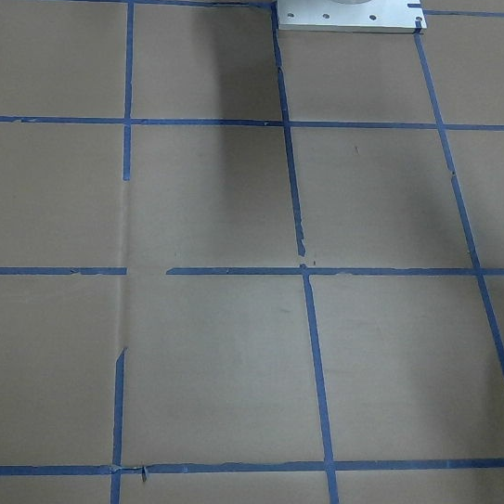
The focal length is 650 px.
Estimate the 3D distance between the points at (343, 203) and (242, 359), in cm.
27.1
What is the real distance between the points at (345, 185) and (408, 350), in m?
0.244
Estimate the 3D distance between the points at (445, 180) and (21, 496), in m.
0.699
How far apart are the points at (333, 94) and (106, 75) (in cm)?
35.7
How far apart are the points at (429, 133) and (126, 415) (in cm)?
60.7
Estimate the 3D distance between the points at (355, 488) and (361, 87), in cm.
58.2
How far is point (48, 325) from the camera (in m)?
0.812
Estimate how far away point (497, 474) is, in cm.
74.7
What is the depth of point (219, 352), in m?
0.805
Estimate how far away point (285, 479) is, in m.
0.737
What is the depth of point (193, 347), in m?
0.803
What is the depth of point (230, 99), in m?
0.998
